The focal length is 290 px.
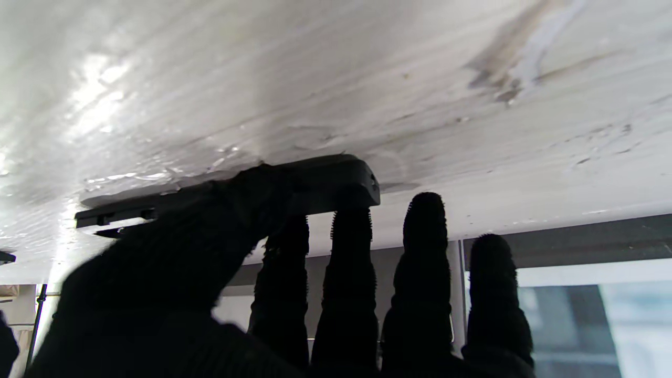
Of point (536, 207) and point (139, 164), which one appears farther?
point (536, 207)

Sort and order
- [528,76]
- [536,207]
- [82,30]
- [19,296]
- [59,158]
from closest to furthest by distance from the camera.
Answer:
[82,30]
[528,76]
[59,158]
[536,207]
[19,296]

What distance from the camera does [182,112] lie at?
0.244 feet

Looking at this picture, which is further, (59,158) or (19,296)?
(19,296)

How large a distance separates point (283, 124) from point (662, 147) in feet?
0.54

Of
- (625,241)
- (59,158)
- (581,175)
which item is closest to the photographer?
(59,158)

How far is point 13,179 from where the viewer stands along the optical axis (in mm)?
105

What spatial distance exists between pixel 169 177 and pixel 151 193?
0.068 feet

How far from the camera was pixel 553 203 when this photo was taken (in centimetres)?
21.3

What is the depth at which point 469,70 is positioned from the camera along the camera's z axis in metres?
0.07

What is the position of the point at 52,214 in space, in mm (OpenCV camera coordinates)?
(-149, 12, 150)

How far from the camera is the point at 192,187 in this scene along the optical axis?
0.12 metres

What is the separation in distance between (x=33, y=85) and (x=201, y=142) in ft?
0.12

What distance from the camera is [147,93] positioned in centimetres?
6.6

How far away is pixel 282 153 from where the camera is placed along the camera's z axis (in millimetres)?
99

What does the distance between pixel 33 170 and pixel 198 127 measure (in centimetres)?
7.0

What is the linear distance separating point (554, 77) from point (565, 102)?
0.02 metres

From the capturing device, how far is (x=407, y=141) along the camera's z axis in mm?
99

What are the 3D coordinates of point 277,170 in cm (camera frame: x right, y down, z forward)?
(-2.0, -0.8, 10.4)

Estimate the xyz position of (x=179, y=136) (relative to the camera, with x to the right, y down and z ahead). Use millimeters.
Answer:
(-46, -17, 85)

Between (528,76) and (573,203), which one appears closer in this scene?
(528,76)

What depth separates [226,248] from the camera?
0.07 meters

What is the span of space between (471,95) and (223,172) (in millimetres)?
90
